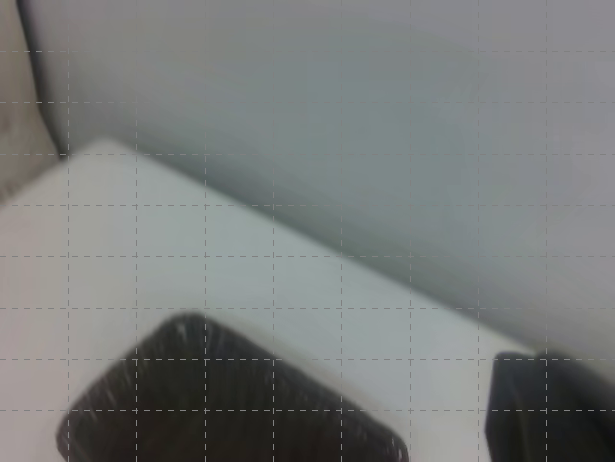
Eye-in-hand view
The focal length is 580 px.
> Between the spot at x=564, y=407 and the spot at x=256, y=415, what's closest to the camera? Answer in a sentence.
Between the spot at x=564, y=407 and the spot at x=256, y=415, the lens is nearest to the spot at x=564, y=407.
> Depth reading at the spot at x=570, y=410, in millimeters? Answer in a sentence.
The depth of the spot at x=570, y=410 is 99mm.
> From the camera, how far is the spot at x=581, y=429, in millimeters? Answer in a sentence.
Measured from the camera, the spot at x=581, y=429 is 94mm away.
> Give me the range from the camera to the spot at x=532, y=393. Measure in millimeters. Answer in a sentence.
The spot at x=532, y=393 is at a depth of 105mm.
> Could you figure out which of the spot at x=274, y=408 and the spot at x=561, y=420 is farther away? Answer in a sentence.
Of the pair the spot at x=274, y=408 and the spot at x=561, y=420, the one farther out is the spot at x=274, y=408.
